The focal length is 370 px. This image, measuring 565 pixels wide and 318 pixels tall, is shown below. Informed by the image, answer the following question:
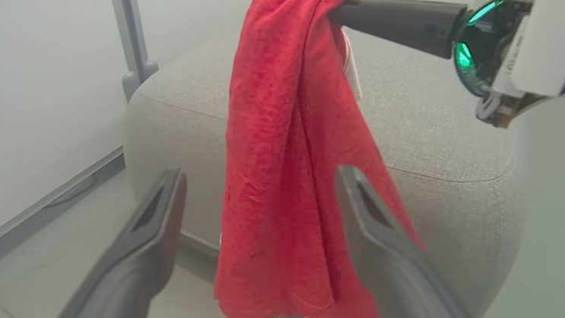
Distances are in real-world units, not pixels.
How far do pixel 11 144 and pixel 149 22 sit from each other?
414 mm

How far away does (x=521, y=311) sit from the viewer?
649 millimetres

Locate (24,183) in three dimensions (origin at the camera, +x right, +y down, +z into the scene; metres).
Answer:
(-0.503, 0.049, 0.699)

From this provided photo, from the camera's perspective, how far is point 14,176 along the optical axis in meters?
0.68

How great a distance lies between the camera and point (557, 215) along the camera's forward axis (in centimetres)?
84.4

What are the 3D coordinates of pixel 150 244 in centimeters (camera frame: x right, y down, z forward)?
(-2.9, 1.9, 8.1)

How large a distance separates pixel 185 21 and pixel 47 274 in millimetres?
686

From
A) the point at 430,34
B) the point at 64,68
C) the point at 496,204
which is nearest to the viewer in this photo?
the point at 430,34

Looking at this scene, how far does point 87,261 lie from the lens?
28.34 inches

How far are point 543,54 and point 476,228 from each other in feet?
0.93

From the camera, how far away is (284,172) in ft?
0.81

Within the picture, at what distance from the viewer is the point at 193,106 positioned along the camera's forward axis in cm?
51.1

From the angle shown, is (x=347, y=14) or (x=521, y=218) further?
(x=521, y=218)

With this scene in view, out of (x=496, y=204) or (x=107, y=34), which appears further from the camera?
(x=107, y=34)

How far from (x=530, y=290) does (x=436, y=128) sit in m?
0.46

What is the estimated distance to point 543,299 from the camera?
0.67m

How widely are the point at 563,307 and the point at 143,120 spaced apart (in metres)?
0.78

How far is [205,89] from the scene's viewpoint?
0.53m

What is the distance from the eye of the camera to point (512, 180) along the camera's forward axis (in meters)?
0.40

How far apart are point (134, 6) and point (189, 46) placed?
0.714 ft

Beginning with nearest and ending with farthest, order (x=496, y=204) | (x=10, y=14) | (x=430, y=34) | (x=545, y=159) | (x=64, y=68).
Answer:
(x=430, y=34)
(x=496, y=204)
(x=10, y=14)
(x=64, y=68)
(x=545, y=159)

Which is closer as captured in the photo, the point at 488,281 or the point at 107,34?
the point at 488,281

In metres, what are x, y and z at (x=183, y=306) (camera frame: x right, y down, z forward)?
(-0.173, 0.256, 0.645)
